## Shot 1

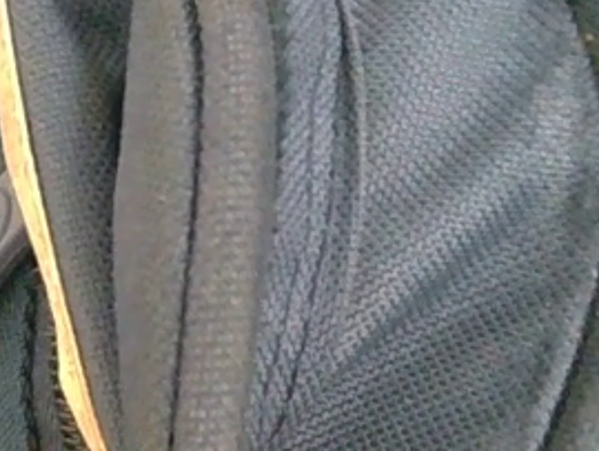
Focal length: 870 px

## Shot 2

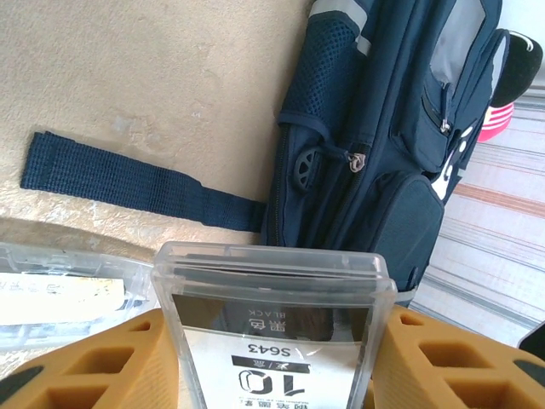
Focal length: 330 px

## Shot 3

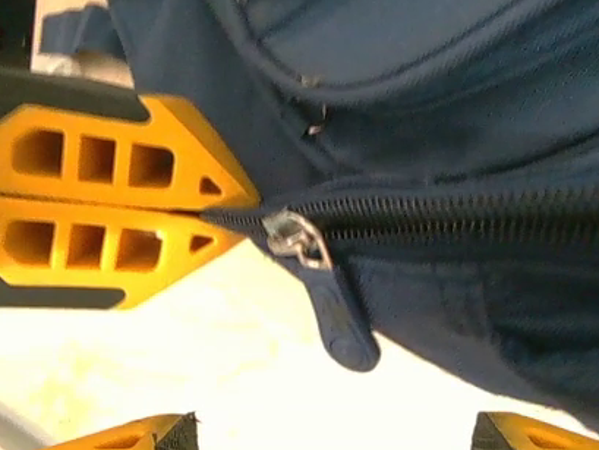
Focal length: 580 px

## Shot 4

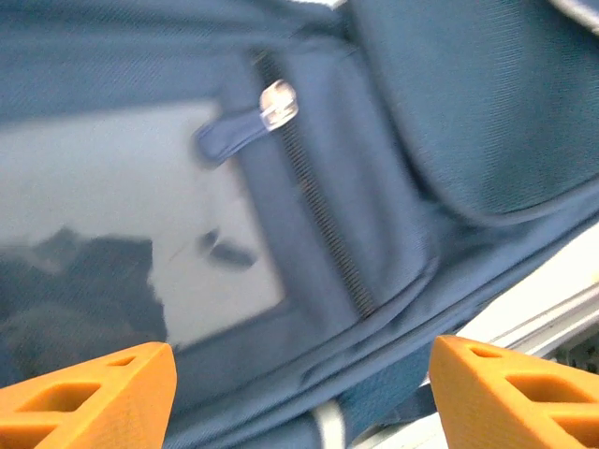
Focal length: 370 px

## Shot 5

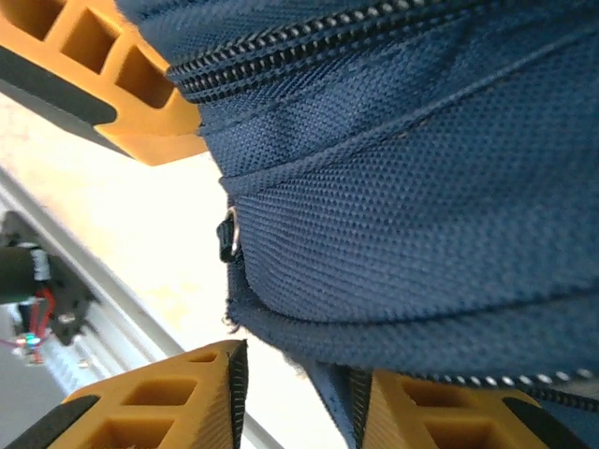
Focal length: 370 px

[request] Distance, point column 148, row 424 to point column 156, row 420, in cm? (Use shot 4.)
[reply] Approximately 0.5 cm
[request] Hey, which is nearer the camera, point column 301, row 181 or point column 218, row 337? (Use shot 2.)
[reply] Point column 218, row 337
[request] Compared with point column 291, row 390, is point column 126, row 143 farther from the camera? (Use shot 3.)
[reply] No
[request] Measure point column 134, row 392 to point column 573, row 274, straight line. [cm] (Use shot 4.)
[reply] Approximately 44.4 cm
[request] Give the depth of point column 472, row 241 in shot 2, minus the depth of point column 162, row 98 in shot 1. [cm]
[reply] 67.0 cm
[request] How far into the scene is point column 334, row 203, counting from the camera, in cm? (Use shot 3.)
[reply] Approximately 12.1 cm
